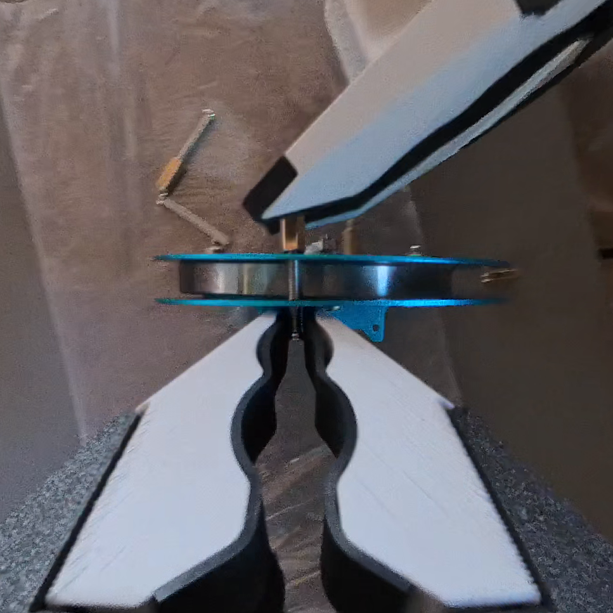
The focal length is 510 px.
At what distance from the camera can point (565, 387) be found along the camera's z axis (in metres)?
0.25

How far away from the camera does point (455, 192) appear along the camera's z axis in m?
0.25

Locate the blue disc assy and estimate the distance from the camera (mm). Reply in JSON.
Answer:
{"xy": [328, 278], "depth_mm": 127}

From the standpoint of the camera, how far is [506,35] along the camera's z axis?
0.10 m

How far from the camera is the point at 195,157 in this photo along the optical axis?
24.7cm

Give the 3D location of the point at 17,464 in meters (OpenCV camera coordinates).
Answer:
(-0.131, 0.073, 0.223)

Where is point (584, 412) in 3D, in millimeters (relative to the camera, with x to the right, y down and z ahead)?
(135, 54, 246)

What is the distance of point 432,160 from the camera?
15.1cm

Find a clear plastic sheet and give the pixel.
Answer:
(113, 92)

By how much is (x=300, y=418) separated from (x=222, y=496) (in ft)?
0.54

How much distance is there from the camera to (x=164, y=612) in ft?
0.19

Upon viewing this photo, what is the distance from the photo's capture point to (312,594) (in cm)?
22.6

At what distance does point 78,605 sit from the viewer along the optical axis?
0.06 metres
